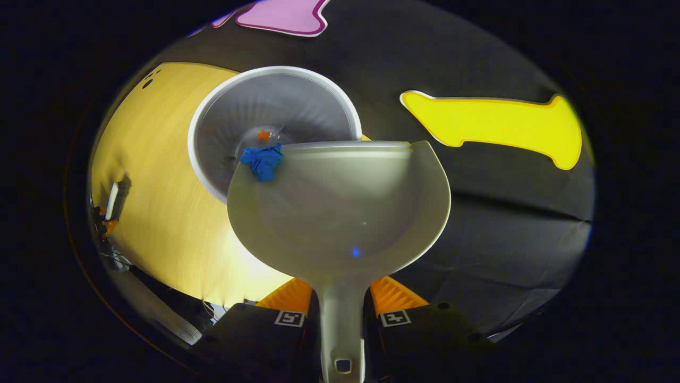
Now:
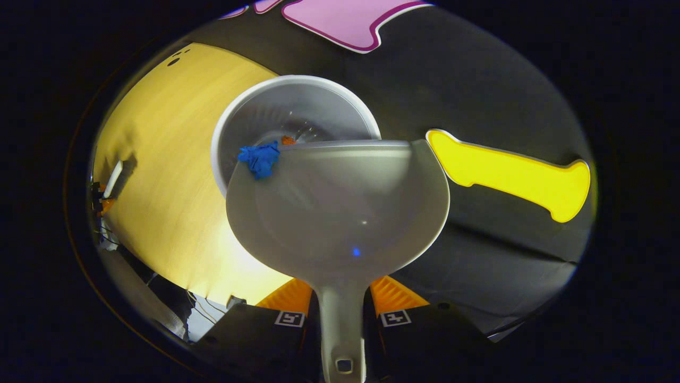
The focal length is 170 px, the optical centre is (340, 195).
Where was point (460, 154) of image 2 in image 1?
[439, 112]
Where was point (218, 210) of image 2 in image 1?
[217, 218]
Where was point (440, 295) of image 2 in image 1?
[458, 270]
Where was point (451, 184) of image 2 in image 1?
[442, 148]
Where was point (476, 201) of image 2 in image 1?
[472, 161]
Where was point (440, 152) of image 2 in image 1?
[419, 113]
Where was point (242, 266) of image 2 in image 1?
[250, 268]
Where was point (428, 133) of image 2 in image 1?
[401, 96]
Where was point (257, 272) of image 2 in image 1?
[267, 272]
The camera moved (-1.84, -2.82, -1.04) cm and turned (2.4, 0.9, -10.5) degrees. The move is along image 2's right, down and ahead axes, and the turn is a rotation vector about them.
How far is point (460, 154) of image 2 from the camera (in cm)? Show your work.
In image 1: (439, 112)
Lens distortion: too large to triangulate
Depth by eye: about 19.6 cm
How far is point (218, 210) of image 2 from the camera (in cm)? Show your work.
In image 1: (217, 218)
Lens distortion: too large to triangulate
Depth by eye: about 34.5 cm
